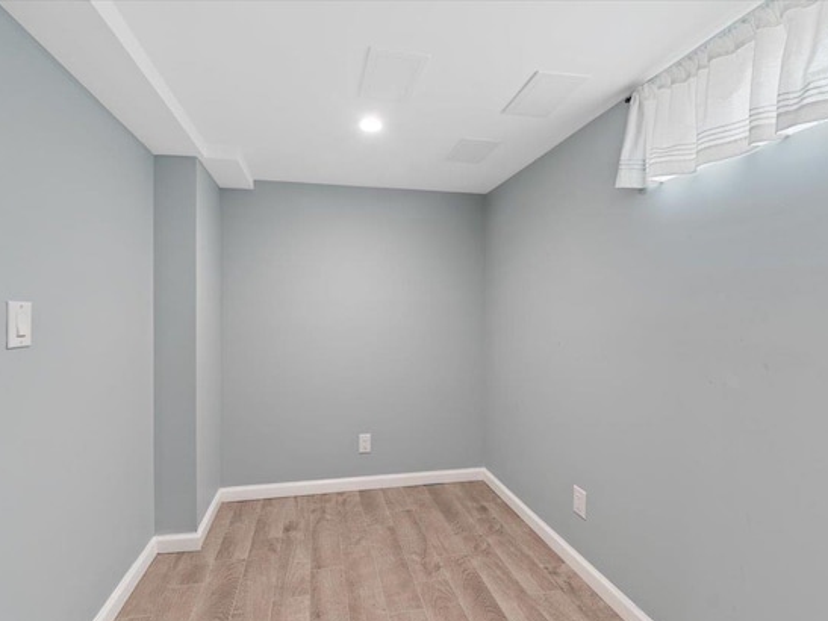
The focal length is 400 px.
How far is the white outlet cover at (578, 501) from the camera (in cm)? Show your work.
Edges: (579, 486), (579, 517)
Physical size: about 15.8 cm
Size in the image = 517 - 486 = 31 px
Depth = focal length * physical size / size in the image = 400 * 15.8 / 31 = 203.9 cm
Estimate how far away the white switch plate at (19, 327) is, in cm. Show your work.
Edges: (19, 301), (19, 348)
Physical size: about 14.1 cm
Size in the image = 348 - 301 = 47 px
Depth = focal length * physical size / size in the image = 400 * 14.1 / 47 = 120.0 cm
